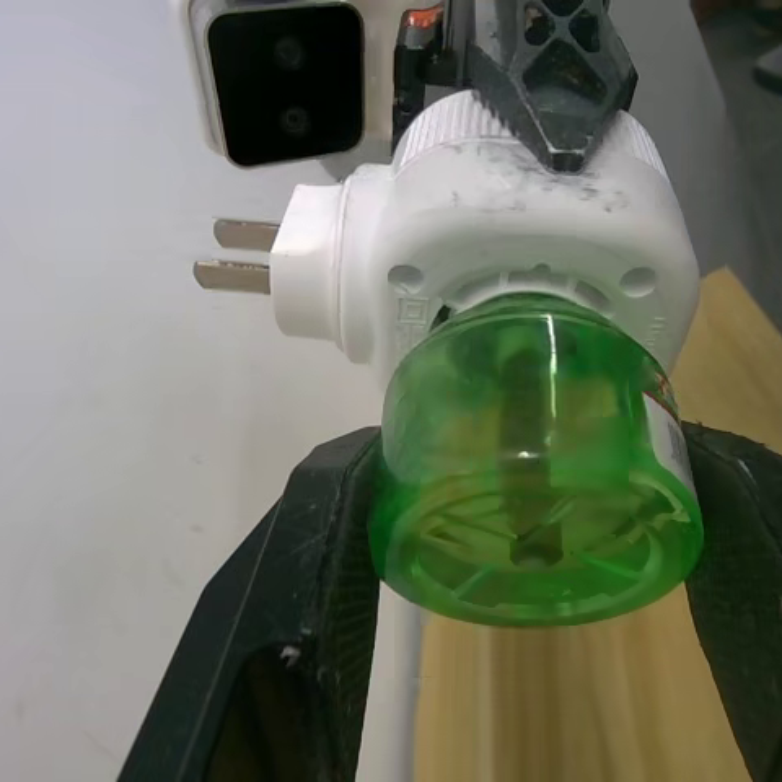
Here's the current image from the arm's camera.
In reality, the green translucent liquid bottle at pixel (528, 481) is 34 millimeters wide.
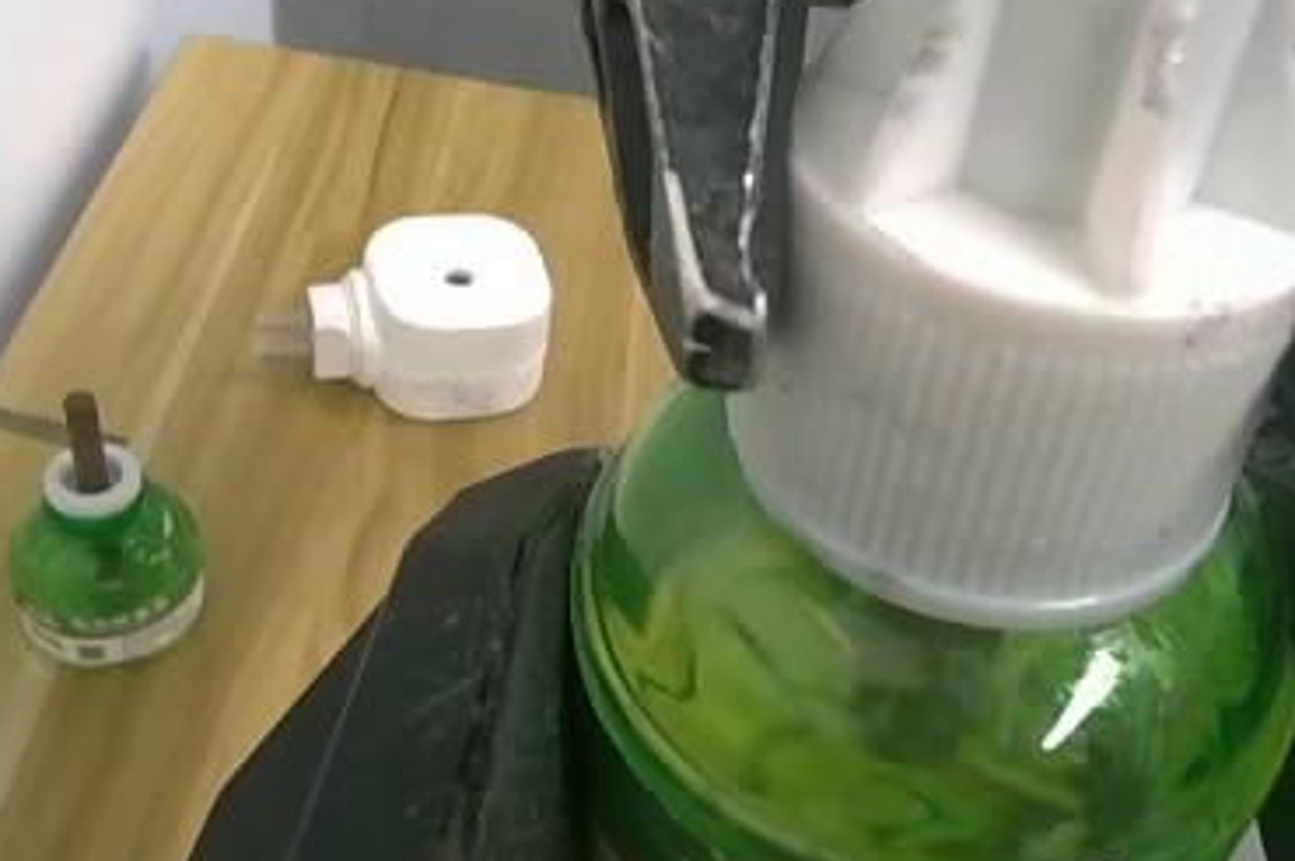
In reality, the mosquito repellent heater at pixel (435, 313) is 70 millimeters wide.
